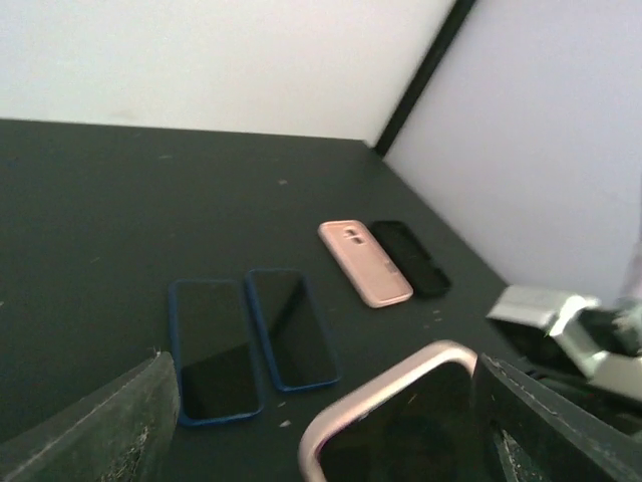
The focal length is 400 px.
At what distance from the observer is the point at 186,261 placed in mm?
434

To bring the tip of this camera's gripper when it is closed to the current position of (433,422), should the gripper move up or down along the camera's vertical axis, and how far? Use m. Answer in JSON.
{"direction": "down", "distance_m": 0.035}

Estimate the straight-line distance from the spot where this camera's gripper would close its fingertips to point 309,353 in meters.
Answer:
0.319

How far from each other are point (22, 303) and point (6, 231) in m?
0.090

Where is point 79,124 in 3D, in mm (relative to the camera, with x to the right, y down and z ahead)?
(-330, -163, 531)

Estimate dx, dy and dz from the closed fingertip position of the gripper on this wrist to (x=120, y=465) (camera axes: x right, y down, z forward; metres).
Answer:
(-0.038, 0.008, -0.023)

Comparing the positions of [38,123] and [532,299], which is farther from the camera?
[38,123]

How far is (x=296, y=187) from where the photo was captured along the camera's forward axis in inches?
25.03

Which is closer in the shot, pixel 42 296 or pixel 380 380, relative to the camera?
pixel 380 380

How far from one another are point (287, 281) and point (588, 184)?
52.7cm

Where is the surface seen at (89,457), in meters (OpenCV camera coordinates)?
(-0.036, 0.033, 0.060)

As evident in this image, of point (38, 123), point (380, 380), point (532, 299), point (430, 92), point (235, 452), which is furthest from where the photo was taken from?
point (430, 92)

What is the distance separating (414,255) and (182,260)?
1.167 ft

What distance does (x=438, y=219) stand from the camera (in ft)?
2.494

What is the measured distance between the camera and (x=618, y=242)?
0.617 m

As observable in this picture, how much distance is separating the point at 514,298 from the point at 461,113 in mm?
678

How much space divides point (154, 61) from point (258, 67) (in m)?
0.159

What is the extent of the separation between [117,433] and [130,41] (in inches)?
21.94

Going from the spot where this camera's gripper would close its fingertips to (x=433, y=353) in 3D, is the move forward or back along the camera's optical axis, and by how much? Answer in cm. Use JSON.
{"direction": "forward", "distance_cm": 5.2}

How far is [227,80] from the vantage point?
1.996 feet

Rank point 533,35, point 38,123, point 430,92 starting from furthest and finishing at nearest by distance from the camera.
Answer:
point 430,92
point 533,35
point 38,123

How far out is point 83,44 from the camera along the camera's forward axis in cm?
47.0

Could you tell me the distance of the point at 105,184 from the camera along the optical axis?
46.9 centimetres

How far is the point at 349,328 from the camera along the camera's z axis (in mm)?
461

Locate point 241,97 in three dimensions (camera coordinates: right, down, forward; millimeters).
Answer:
(-132, -239, 644)

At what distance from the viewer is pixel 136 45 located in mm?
503

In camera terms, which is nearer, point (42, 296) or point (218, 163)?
point (42, 296)
